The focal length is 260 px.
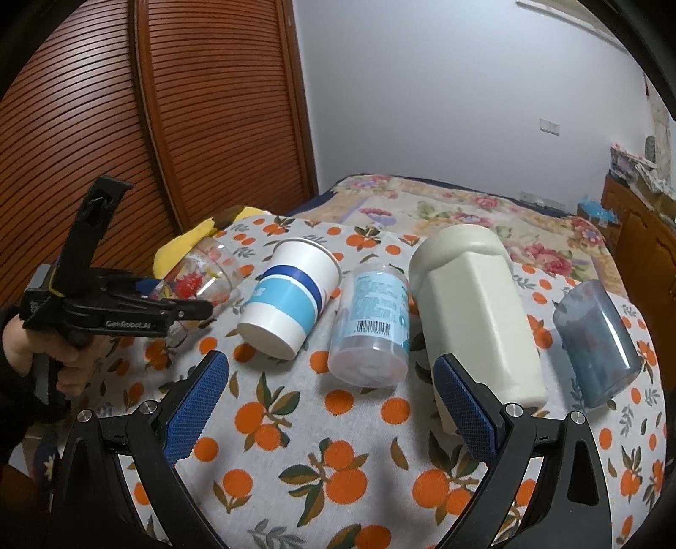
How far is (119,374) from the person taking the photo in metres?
0.193

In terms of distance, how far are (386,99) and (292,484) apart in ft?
7.056

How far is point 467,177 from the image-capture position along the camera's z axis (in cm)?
170.5

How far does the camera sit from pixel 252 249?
346 millimetres

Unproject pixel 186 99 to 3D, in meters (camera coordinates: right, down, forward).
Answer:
(-0.446, -0.559, 0.567)

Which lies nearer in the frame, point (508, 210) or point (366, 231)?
point (366, 231)

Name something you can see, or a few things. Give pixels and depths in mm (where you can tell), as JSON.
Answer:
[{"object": "paper cup", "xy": [291, 304], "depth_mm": 187}, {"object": "clear barcoded cup", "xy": [372, 325]}, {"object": "orange-print cloth", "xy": [295, 422], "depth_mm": 163}, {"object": "grey-blue cup", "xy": [595, 342]}, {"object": "cream container", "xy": [472, 312], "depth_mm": 134}, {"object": "glass cup", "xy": [203, 278]}]

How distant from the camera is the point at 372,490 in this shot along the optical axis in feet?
0.395

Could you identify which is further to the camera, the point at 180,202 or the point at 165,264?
the point at 180,202

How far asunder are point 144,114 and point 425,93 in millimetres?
1782

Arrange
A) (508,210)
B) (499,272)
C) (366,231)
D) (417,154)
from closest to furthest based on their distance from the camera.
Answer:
(499,272) → (366,231) → (508,210) → (417,154)

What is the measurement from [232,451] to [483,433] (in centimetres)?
16.2

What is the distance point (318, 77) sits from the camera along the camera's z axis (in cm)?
167.2

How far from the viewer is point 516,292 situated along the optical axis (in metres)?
0.137

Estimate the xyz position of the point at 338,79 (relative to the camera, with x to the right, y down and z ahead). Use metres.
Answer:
(0.057, -1.614, 1.628)

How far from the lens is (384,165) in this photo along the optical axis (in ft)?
6.469

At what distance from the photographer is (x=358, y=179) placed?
126.9cm

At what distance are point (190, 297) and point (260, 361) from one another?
8.7 centimetres
